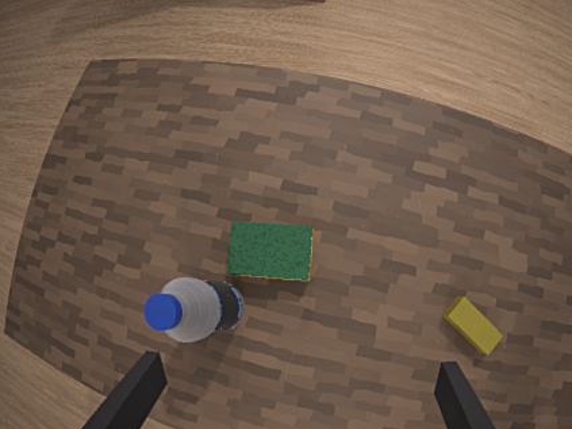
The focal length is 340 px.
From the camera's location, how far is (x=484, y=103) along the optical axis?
120.7 cm

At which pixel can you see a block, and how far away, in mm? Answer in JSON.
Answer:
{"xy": [472, 325], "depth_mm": 339}

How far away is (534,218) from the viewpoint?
37.8 cm

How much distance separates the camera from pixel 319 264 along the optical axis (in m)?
0.402

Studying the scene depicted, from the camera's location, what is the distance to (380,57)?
4.294ft

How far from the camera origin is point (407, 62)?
4.230 feet

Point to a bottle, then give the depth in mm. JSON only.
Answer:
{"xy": [195, 309], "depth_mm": 274}

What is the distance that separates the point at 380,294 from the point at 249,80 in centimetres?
35.3

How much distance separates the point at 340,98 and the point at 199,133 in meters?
0.204

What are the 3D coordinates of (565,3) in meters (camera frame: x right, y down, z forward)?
(1.703, -1.440, 1.322)

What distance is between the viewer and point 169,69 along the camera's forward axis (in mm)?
504

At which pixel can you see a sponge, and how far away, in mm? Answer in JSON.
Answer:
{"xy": [271, 251], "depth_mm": 380}

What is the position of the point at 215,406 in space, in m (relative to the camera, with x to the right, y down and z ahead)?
(-0.096, 0.241, 0.376)

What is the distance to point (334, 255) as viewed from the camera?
40.2cm

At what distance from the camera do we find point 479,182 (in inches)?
15.75
